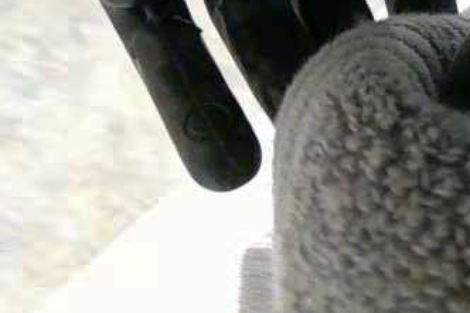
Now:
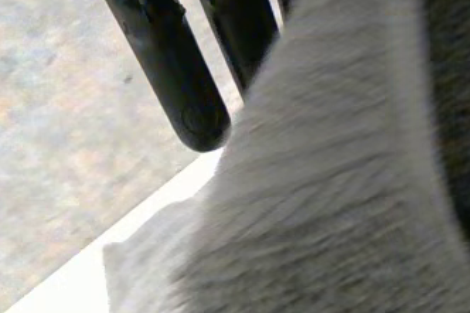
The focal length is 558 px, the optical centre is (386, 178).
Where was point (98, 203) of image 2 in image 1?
[94, 232]
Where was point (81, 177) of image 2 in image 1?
[79, 212]
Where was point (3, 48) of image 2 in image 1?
[9, 111]
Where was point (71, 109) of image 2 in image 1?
[69, 157]
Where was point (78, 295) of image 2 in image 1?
[85, 311]
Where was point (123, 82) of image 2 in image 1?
[111, 131]
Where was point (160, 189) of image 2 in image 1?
[147, 217]
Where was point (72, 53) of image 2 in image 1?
[67, 110]
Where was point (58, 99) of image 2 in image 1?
[58, 150]
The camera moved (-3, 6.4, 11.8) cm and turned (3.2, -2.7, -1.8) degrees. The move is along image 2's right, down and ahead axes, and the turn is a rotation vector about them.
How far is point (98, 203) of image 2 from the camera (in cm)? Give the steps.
Match in image 1: (94, 232)
Lens distortion: small
With the camera's turn undone = (94, 232) rotated by (-3.2, 2.7, 1.8) degrees = (123, 253)
Parallax in y = 253 - 203 = 50 px
Pixels from centre = 253 - 178 = 75 px
Depth = (focal length * move down - pixels from centre * move ahead) / parallax = (558 * 6.4 - 75 * 11.8) / 50 = (3571.2 - 885) / 50 = 2686.2 / 50 = 53.7 cm
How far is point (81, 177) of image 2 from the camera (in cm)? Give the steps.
Match in image 1: (79, 212)
Lens distortion: small
With the camera's turn undone = (79, 212) rotated by (-3.2, 2.7, 1.8) degrees = (110, 233)
Parallax in y = 233 - 177 = 56 px
Pixels from centre = 233 - 178 = 55 px
Depth = (focal length * move down - pixels from centre * move ahead) / parallax = (558 * 6.4 - 55 * 11.8) / 56 = (3571.2 - 649) / 56 = 2922.2 / 56 = 52.2 cm
